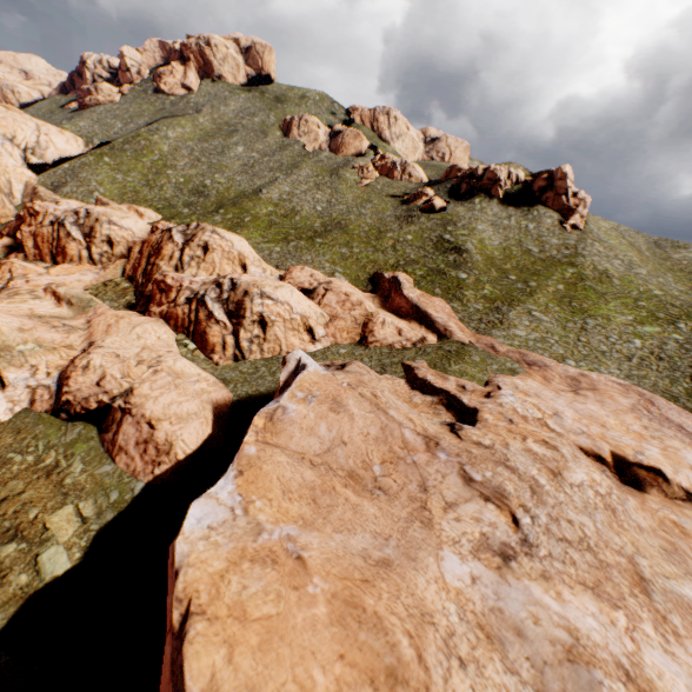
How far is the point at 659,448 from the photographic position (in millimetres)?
24948

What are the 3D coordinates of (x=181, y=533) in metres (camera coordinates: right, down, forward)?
(-6.00, 6.85, 13.44)

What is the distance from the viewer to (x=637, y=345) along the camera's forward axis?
128 ft

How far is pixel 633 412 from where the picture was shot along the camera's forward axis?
29.1 meters

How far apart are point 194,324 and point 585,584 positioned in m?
34.5

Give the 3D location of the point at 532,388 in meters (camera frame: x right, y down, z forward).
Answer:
(15.18, 3.53, 31.08)

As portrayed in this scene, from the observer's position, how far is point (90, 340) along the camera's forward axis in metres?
33.5

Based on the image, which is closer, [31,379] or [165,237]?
[31,379]

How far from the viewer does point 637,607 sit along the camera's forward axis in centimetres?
1445

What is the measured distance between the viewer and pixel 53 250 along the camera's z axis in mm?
50270

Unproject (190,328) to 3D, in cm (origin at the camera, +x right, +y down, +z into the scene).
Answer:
(-1535, -165, 3662)

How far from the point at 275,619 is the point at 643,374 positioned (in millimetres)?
38846

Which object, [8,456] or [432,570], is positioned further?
[8,456]

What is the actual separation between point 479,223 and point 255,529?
2468 inches

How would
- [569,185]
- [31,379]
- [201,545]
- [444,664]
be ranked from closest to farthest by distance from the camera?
[444,664]
[201,545]
[31,379]
[569,185]

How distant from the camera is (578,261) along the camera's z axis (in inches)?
2140

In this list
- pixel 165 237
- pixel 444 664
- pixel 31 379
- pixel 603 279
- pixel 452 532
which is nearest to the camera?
pixel 444 664

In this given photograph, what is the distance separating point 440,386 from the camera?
2870 centimetres

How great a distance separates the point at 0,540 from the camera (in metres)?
20.5

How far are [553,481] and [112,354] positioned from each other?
32.0m

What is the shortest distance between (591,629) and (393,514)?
7.60 m

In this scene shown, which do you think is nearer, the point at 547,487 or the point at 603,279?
the point at 547,487

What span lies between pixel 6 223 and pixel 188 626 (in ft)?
246
